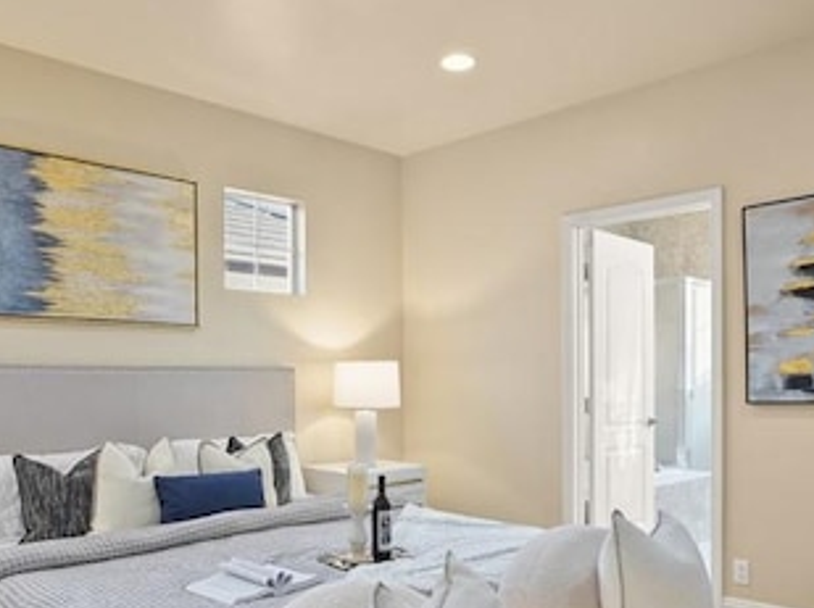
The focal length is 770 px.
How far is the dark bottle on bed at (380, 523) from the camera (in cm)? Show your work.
Edge pixels: (380, 472), (383, 562)
Real size ≈ 30.7 cm
Apparent size = sqrt((383 - 380)^2 + (562 - 472)^2) = 90 px
Depth = focal length * real size / apparent size = 770 * 30.7 / 90 = 262.7 cm
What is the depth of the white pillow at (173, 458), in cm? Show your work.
Edge pixels: (146, 456), (198, 456)
Real size ≈ 24.1 cm
Apparent size = 198 - 146 = 52 px
Depth = focal length * real size / apparent size = 770 * 24.1 / 52 = 356.9 cm
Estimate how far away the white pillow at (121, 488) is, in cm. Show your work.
Edge pixels: (111, 442), (111, 531)
Real size ≈ 37.2 cm
Apparent size = 531 - 442 = 89 px
Depth = focal length * real size / apparent size = 770 * 37.2 / 89 = 321.8 cm
